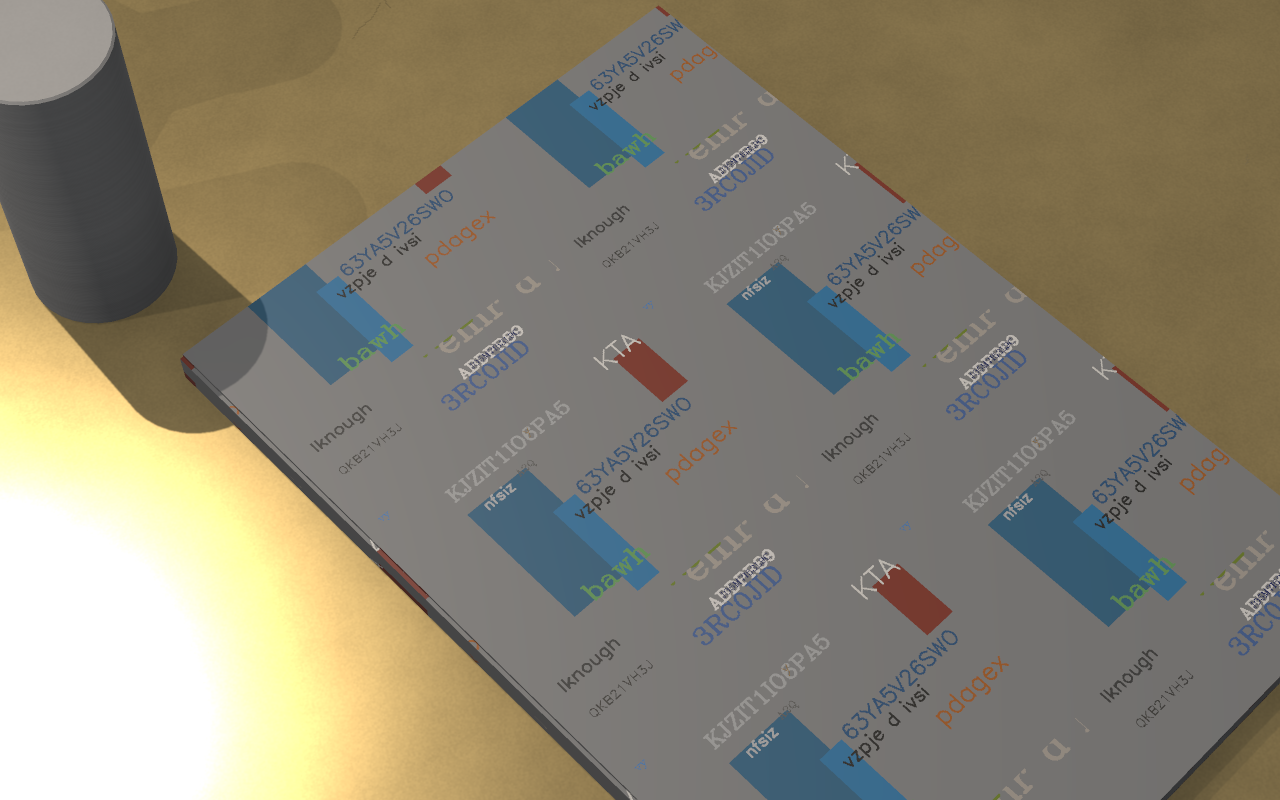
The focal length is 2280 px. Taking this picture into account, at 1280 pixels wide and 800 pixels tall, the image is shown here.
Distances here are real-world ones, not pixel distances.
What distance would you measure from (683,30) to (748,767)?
0.701ft

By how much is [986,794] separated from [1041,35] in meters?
0.230

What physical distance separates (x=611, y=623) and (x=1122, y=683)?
0.117 meters

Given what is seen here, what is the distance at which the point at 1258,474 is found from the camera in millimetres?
559

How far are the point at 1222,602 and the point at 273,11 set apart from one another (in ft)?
0.988

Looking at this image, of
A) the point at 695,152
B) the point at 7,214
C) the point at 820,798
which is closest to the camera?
the point at 820,798

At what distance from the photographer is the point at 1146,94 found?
2.038ft

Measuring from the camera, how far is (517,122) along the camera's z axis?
60.2cm

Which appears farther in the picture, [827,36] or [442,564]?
[827,36]

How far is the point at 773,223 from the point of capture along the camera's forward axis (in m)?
0.585

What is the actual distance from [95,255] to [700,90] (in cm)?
16.5

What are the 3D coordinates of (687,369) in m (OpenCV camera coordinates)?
(0.012, -0.008, 0.562)

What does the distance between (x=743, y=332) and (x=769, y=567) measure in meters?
0.066

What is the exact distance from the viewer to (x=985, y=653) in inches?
20.57

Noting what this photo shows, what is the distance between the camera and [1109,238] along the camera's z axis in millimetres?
596

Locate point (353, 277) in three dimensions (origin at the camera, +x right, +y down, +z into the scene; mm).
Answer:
(-72, -31, 575)

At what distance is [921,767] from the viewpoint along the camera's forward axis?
50.8 cm

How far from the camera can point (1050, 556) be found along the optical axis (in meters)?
0.536

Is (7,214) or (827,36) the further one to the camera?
(827,36)

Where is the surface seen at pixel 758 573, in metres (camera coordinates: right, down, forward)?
(0.028, 0.040, 0.532)

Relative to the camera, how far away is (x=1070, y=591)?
1.742 ft

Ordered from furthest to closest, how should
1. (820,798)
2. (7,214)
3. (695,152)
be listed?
(695,152), (7,214), (820,798)
